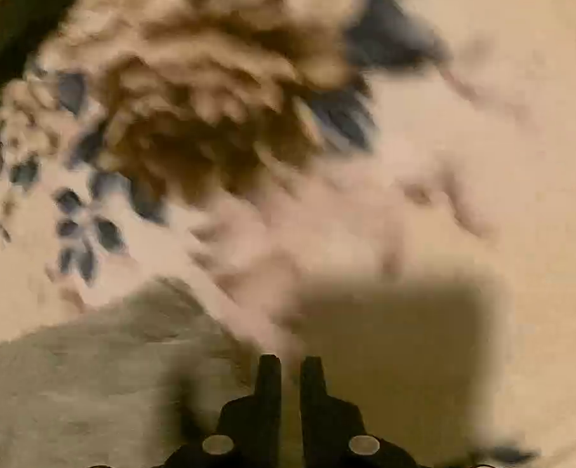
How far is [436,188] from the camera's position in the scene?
12.8 cm

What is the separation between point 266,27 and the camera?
5.69 inches

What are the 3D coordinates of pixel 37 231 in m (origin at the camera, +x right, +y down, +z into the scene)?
(-0.145, -0.004, 0.192)

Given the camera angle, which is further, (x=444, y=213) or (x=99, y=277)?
(x=99, y=277)

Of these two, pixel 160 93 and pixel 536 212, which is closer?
pixel 536 212

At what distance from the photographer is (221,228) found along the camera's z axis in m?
0.15

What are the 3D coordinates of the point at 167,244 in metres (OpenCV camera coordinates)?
(-0.052, 0.004, 0.163)

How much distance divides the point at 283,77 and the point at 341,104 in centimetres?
2.6

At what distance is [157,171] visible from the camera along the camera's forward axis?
16.3 cm

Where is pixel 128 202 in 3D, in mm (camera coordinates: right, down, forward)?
(-73, -16, 169)

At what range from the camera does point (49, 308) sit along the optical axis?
0.19m

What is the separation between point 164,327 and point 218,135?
3.40 inches

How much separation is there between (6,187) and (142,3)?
5.68 inches

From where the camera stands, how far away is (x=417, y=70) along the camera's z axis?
0.13 m

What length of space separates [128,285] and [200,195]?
0.06 m

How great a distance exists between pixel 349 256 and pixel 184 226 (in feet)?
0.23

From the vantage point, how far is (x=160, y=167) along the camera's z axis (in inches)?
6.42

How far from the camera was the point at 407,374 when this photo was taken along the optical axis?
0.441 feet

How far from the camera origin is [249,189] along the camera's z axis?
15.0 cm

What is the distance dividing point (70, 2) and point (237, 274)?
0.20m
